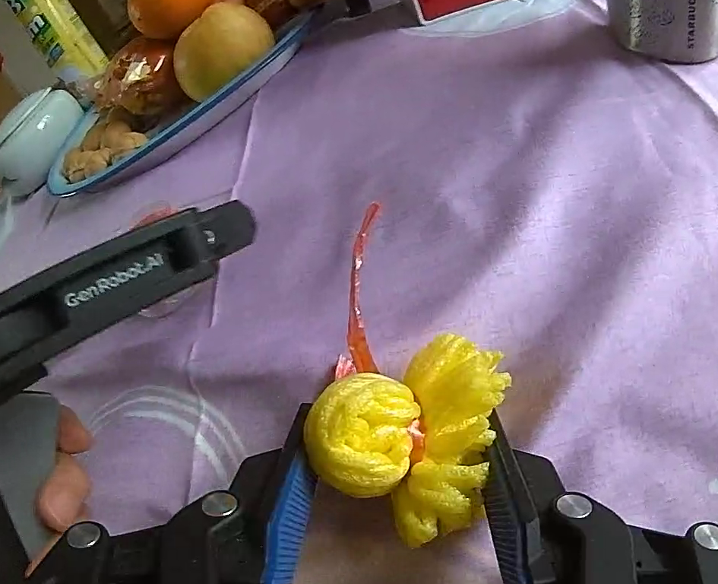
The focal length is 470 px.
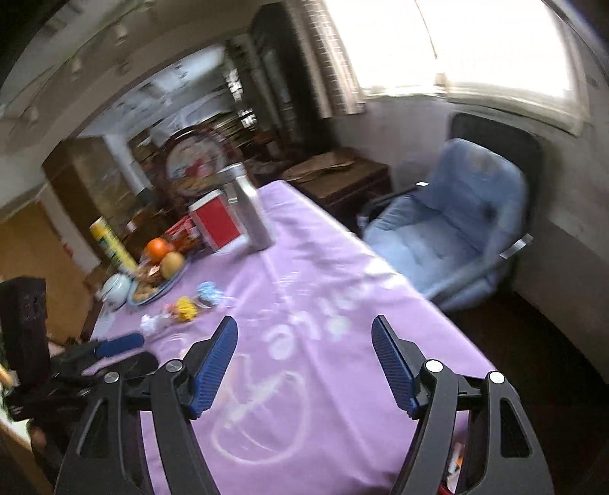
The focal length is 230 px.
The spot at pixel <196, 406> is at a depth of 6.4 cm.
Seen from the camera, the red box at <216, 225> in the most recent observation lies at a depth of 60.9 cm.
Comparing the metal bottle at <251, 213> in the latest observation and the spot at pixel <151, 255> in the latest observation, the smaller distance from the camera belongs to the metal bottle at <251, 213> in the latest observation.
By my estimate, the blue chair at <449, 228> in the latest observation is 74.1 cm from the camera.
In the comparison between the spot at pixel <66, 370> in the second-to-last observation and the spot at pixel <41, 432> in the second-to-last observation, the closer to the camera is the spot at pixel <41, 432> in the second-to-last observation.
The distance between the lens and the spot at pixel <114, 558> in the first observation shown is 6.4 cm.
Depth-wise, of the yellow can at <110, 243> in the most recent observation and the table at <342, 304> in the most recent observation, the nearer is the table.
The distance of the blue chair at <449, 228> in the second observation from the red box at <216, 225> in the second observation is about 78.6 cm.
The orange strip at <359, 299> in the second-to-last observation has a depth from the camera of 16.7 cm.
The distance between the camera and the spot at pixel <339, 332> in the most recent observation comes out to 31.5 cm.
